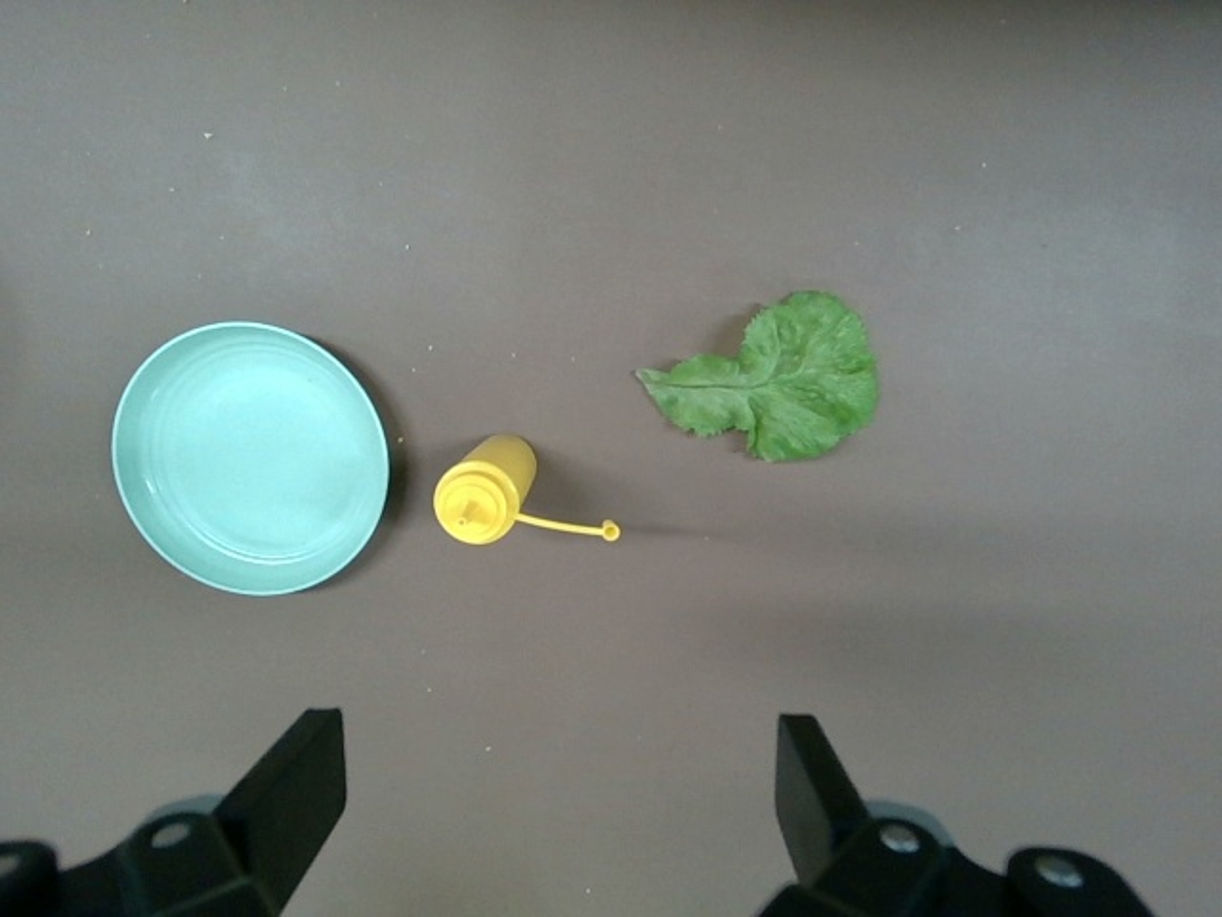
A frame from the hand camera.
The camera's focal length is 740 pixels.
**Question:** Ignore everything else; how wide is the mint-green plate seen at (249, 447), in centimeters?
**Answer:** My estimate is 19.9 cm.

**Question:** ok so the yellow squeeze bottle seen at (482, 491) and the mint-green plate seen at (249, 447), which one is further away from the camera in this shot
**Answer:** The mint-green plate, by depth.

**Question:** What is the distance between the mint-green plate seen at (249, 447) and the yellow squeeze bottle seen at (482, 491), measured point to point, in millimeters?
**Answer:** approx 243 mm

